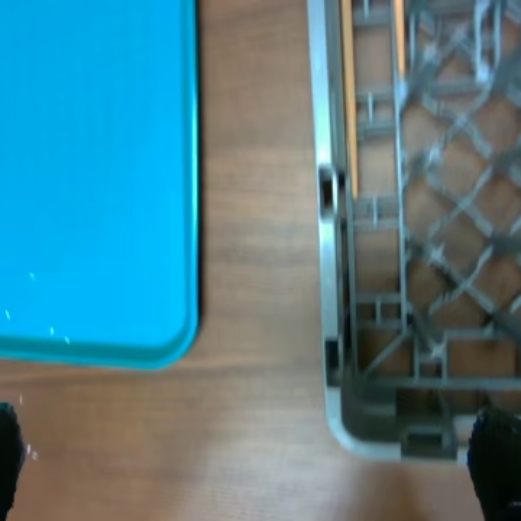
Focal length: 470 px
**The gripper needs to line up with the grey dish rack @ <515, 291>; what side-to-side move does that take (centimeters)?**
Right by 18.5 cm.

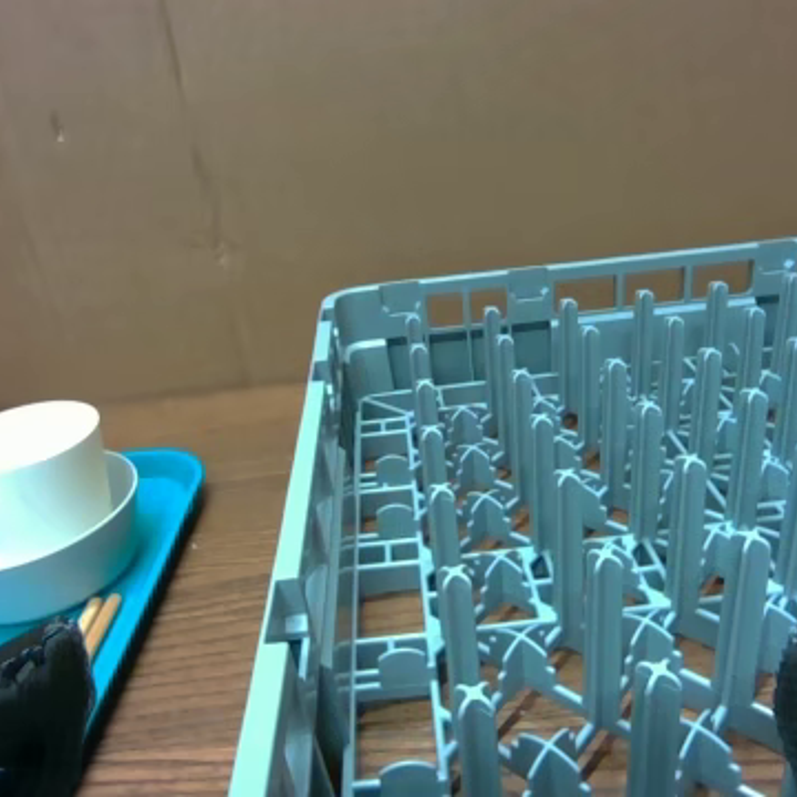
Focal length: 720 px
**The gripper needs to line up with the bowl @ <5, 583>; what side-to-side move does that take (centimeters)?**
Left by 21.1 cm.

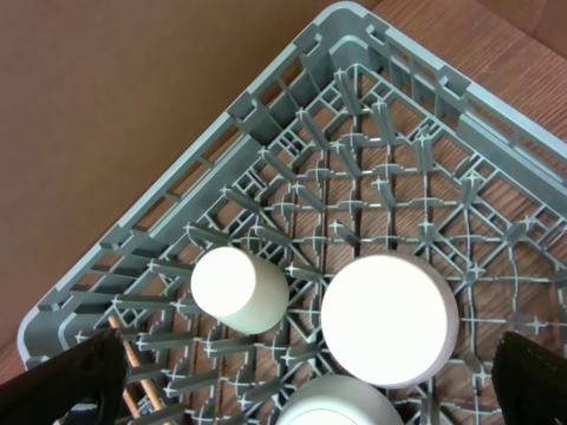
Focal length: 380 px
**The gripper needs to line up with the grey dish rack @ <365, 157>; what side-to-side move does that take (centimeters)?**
Right by 6.0 cm.

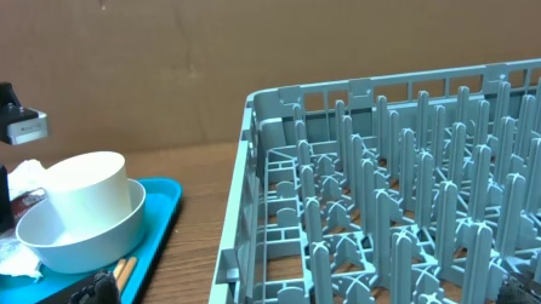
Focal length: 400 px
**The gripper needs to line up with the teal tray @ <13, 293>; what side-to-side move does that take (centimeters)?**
Left by 27.2 cm.

